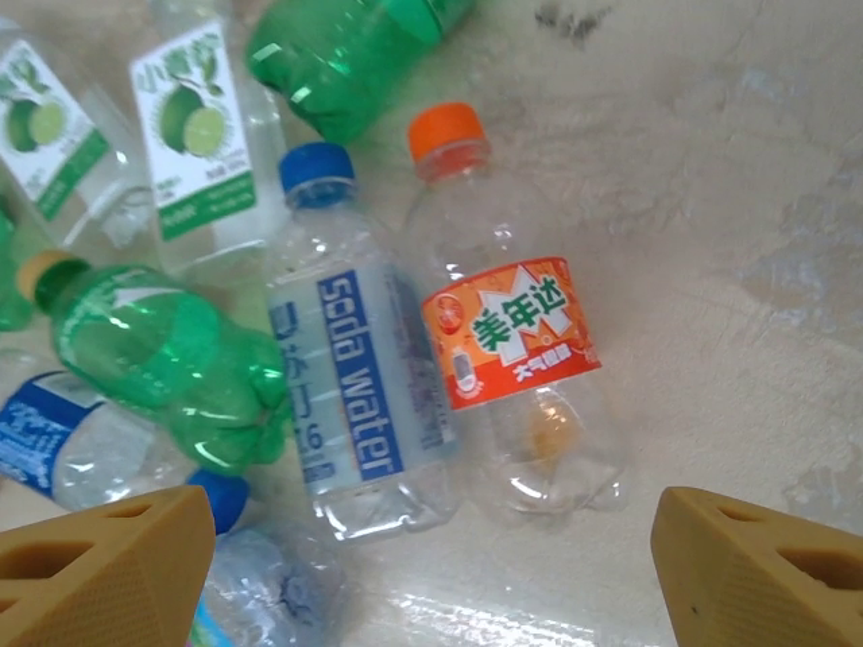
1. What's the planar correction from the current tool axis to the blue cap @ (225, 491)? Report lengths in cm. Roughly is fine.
Left 9cm and down 10cm.
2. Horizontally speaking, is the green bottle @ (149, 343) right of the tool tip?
No.
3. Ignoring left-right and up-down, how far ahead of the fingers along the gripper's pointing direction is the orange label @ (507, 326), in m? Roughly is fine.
Approximately 0.09m.
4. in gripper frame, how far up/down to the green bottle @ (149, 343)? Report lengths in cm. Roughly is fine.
Down 4cm.
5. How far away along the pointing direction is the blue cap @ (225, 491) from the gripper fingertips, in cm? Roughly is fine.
Approximately 11cm.
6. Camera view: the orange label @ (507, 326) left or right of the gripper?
Right.
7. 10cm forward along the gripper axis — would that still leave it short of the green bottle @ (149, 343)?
Yes.
